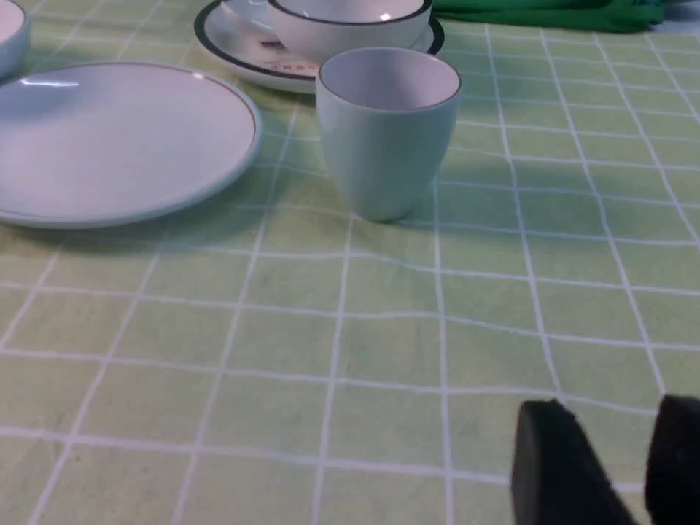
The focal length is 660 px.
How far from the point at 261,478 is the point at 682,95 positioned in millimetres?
441

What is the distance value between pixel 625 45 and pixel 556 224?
28.7 centimetres

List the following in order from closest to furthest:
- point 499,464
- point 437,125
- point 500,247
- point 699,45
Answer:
point 499,464
point 437,125
point 500,247
point 699,45

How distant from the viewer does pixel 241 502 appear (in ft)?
0.793

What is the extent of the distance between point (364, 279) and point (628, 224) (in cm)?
16.4

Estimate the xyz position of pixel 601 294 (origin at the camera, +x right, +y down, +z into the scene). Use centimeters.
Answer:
(12.8, 1.6, 33.3)

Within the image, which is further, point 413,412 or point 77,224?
point 77,224

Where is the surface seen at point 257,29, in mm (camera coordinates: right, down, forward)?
(-73, -185, 534)

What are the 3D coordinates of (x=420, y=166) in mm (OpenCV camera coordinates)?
(36, -49, 339)

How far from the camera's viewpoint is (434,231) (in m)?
0.367

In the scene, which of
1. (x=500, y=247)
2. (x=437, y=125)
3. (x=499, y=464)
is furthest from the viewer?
(x=500, y=247)

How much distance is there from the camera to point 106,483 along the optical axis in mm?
246

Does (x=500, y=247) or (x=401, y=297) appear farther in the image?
(x=500, y=247)

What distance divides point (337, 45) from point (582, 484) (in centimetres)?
39.1

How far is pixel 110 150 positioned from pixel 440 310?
0.224 m

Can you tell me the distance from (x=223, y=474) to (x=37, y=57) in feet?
1.273

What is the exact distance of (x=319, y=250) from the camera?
1.150 ft

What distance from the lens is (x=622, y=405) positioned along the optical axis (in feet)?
0.919

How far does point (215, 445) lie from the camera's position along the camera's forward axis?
10.20 inches

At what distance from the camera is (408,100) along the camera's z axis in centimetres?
36.8

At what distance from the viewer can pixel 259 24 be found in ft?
1.759

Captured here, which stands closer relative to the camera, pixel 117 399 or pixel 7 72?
pixel 117 399

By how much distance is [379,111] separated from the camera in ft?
1.021
